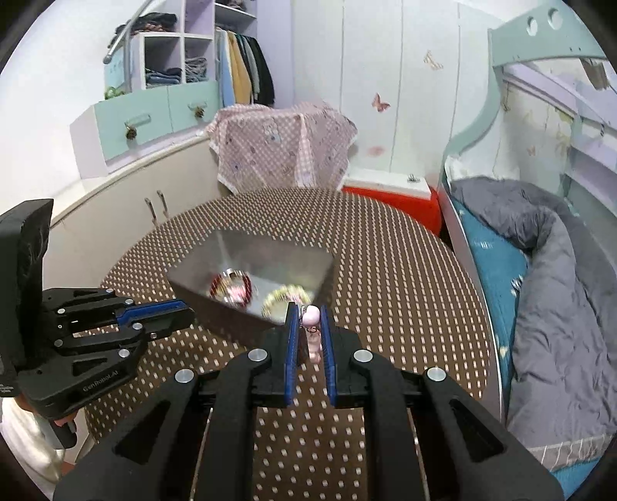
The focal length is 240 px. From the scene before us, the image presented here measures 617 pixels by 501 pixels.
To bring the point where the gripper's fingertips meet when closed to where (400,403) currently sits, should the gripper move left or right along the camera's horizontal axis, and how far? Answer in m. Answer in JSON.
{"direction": "right", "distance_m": 0.025}

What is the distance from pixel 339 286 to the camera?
0.280 m

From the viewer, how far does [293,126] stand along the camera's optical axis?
89.9cm

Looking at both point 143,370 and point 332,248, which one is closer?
point 143,370

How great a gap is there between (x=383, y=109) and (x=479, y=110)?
0.685 m

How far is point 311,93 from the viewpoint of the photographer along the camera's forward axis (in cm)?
137.1

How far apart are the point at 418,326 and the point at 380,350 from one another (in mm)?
55

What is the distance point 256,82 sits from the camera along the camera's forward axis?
1.159 meters

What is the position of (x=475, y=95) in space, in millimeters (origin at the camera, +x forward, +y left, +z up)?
(999, -1091, 1008)

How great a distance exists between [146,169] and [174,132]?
0.925 ft

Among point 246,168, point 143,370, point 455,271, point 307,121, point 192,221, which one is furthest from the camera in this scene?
point 246,168

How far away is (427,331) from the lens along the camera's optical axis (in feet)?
0.721

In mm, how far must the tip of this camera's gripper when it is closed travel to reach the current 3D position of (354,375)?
60

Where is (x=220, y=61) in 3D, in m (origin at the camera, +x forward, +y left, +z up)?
(0.905, 0.462, 1.014)

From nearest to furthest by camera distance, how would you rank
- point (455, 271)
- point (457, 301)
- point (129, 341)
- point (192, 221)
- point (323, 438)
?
point (129, 341) → point (323, 438) → point (457, 301) → point (455, 271) → point (192, 221)

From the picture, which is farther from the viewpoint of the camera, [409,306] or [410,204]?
[410,204]

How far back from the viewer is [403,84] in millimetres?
1155

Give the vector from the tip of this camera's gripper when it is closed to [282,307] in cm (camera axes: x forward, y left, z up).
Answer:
(11.8, 2.7, -2.3)

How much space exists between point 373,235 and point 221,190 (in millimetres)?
1006

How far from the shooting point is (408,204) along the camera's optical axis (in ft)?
4.249

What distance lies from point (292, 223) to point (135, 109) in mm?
839

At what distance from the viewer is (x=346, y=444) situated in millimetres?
138

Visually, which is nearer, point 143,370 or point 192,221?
point 143,370

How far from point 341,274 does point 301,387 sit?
0.500ft

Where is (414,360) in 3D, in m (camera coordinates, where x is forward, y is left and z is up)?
(0.196, -0.104, -0.105)

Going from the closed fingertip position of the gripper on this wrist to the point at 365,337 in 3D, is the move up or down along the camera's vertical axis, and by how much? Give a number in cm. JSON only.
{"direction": "down", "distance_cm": 4.8}

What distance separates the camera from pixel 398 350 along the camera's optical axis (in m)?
0.205
